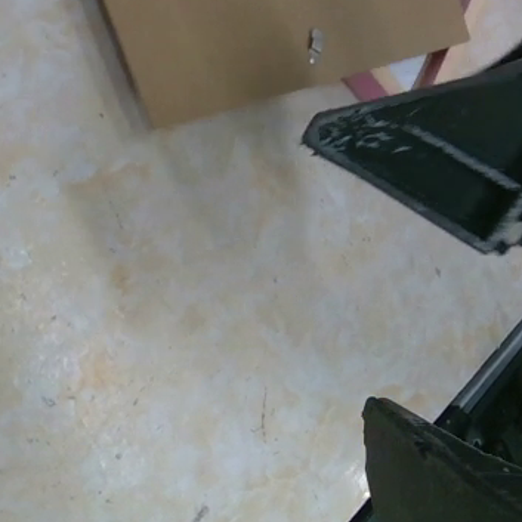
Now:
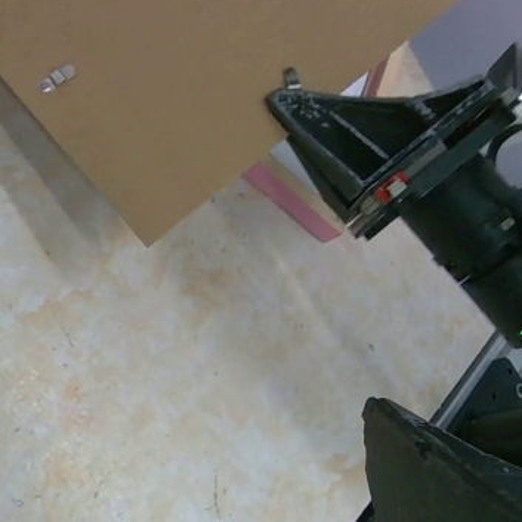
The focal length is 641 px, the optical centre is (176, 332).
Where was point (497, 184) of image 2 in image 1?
moved
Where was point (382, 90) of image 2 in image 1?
out of view
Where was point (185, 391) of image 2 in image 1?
[241, 296]
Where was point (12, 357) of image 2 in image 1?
[53, 233]
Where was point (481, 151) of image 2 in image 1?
moved
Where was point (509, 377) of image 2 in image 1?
out of view
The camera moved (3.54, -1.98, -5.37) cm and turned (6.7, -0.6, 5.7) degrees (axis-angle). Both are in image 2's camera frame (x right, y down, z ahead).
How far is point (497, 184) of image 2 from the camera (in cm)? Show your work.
In image 1: it moved, so can't triangulate
Depth by eye ≈ 35.4 cm
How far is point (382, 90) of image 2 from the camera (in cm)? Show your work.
In image 1: out of view, so can't triangulate
Depth by eye ≈ 61.1 cm
